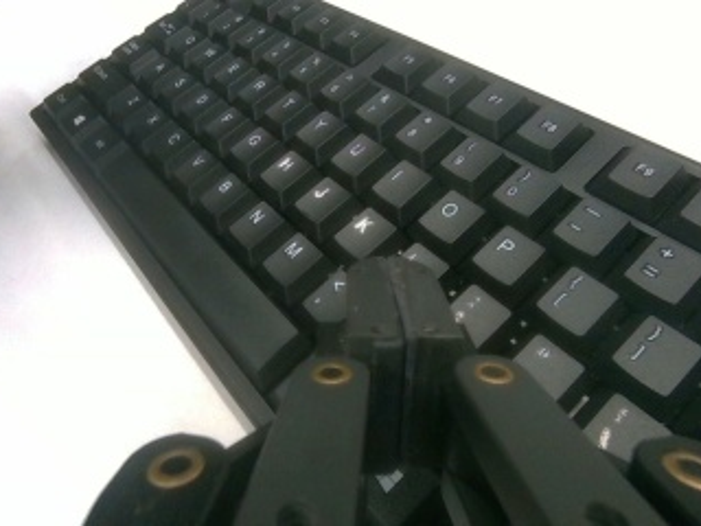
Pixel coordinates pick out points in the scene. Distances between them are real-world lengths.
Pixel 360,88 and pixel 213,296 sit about 0.087 m from each other.
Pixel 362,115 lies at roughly 0.157 m from the camera.
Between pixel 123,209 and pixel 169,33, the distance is 0.101 m.
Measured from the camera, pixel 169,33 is 0.217 m away.
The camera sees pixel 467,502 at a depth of 0.065 m.
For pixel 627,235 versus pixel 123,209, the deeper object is pixel 123,209.
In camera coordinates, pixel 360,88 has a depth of 0.164 m.
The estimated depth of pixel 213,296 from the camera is 0.135 m.
